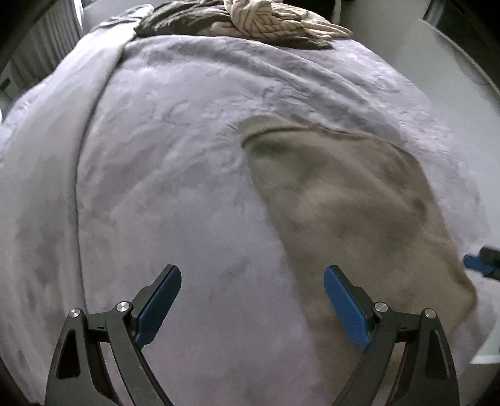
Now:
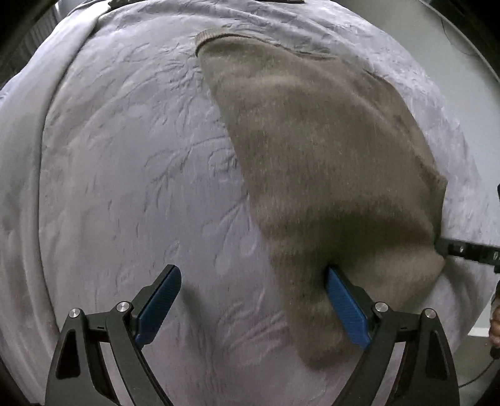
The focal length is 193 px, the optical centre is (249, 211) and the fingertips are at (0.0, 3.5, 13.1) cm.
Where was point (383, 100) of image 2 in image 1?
[407, 182]
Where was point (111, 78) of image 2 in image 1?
[151, 141]
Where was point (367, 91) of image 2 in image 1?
[395, 175]
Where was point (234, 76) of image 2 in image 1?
[284, 189]
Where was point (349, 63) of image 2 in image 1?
[381, 142]
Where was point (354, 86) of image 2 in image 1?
[384, 173]
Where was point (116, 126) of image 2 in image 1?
[166, 206]
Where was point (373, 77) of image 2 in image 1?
[401, 155]
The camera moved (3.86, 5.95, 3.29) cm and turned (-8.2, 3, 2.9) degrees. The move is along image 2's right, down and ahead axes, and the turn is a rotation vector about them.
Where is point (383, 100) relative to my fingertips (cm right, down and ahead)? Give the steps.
In image 1: (407, 182)
Lens distortion: too large to triangulate
Depth ≈ 15.7 cm
Right of the camera ≈ 15.7 cm
Down from the camera ≈ -13.0 cm
From the fingertips = (right, down, depth) - fingertips = (15.7, -13.0, 15.7) - (0.0, 3.5, 13.1) = (15.7, -16.5, 2.6) cm
Would the fingertips close on that exact spot? no
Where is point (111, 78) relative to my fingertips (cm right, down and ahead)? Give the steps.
In image 1: (151, 141)
Lens distortion: too large to triangulate
Depth ≈ 14.9 cm
Right of the camera ≈ -17.1 cm
Down from the camera ≈ -16.5 cm
From the fingertips = (right, down, depth) - fingertips = (-17.1, -16.5, 14.9) - (0.0, 3.5, 13.1) = (-17.1, -20.0, 1.8) cm
Would the fingertips close on that exact spot? no
